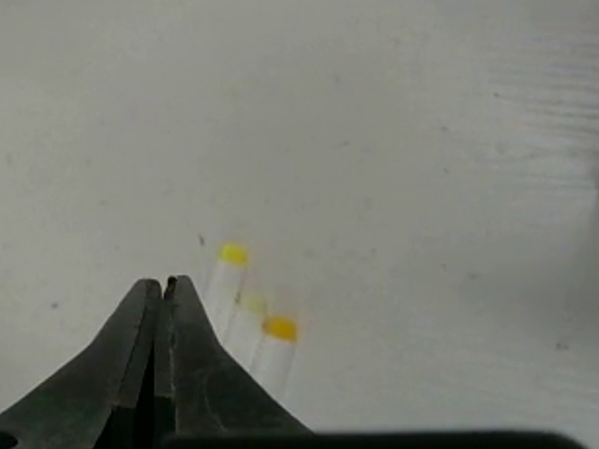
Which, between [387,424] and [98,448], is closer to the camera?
[98,448]

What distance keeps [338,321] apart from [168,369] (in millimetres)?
189

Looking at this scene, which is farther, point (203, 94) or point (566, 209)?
point (203, 94)

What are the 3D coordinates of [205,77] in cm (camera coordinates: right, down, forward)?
(-3.9, -6.1, 31.6)

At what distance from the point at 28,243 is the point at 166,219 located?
0.069 m

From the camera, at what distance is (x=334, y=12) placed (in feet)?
0.996

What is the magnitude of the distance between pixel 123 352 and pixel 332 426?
0.187 metres

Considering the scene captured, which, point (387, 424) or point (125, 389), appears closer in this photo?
point (125, 389)

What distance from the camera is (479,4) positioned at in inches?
11.31

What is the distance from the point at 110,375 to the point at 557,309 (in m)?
0.200

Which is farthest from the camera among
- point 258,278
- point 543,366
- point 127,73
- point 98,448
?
point 127,73

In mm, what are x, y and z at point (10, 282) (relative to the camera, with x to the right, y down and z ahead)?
(-128, 26, 330)

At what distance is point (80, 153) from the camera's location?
0.330 m

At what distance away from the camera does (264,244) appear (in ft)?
0.974

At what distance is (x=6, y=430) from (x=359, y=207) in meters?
0.220

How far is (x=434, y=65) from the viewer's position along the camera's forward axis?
0.947 feet

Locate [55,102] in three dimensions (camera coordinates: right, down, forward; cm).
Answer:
(-11.1, -5.5, 33.8)

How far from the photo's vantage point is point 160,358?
0.335ft

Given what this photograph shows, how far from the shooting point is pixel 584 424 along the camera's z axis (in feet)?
0.840

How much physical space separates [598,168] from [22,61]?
0.248m

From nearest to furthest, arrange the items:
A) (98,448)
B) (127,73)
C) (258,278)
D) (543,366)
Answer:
(98,448) < (543,366) < (258,278) < (127,73)

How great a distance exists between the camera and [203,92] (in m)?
0.316

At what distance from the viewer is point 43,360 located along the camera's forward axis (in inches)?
12.54
